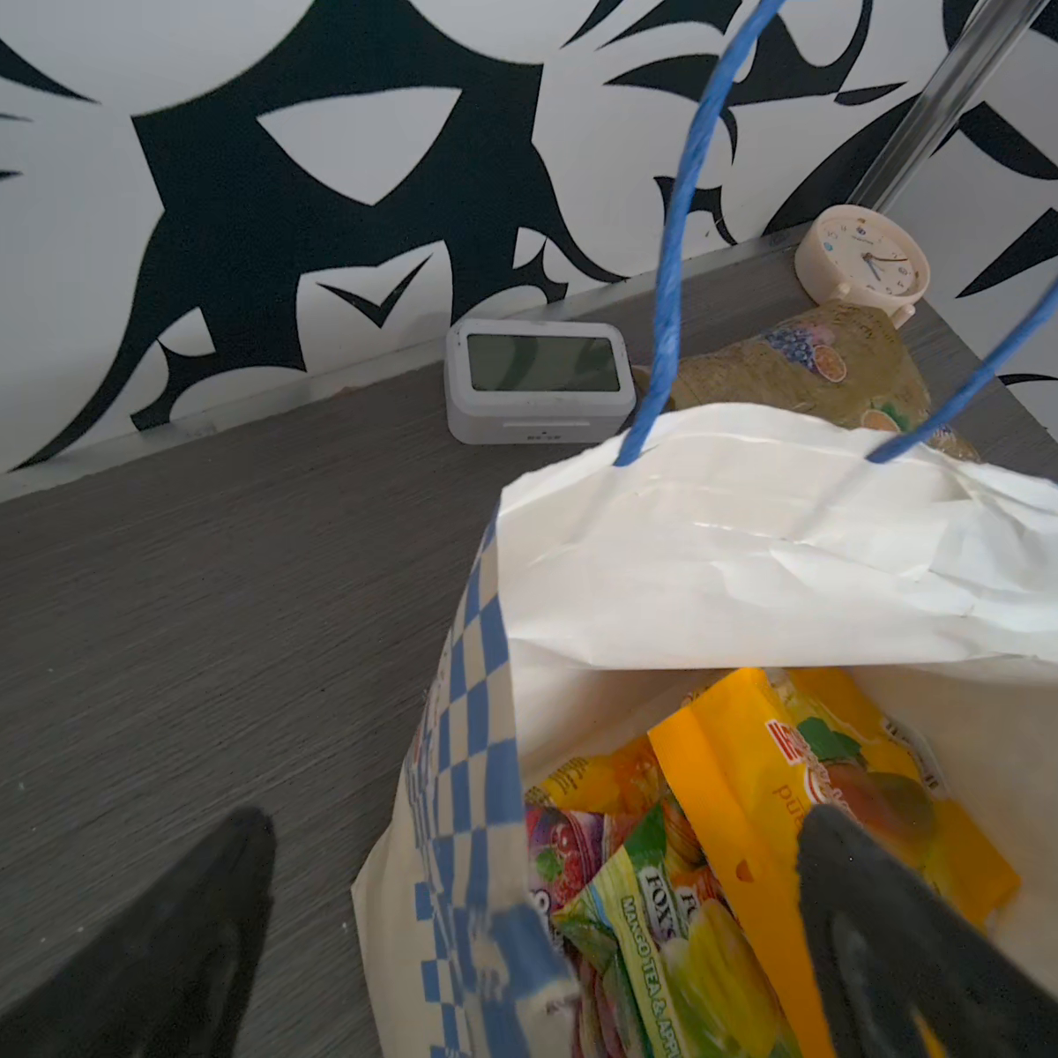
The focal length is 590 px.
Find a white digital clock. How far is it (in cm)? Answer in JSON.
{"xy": [534, 376], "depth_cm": 41.9}
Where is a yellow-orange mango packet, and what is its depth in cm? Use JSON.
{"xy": [781, 743], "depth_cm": 24.3}
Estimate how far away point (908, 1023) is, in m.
0.076
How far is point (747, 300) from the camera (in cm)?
57.2
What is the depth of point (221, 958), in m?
0.082
